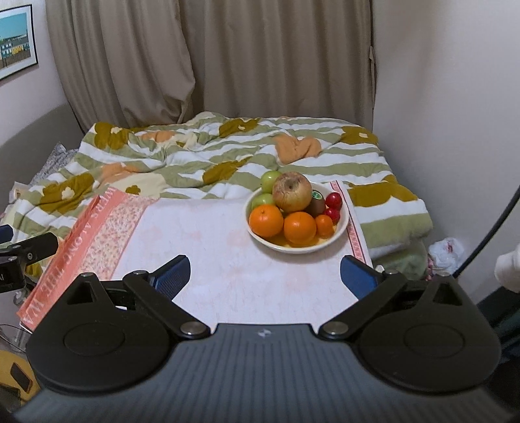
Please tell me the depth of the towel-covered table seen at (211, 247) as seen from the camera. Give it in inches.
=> It's roughly 17.3 inches from the lens.
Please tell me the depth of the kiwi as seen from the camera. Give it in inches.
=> It's roughly 17.8 inches from the lens.
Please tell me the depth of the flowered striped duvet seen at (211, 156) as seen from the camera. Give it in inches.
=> It's roughly 42.9 inches from the lens.
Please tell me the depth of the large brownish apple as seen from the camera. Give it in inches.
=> It's roughly 16.2 inches from the lens.
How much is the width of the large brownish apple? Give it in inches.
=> Best guess: 2.8 inches.
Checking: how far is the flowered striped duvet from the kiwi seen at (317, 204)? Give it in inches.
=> ~29.6 inches
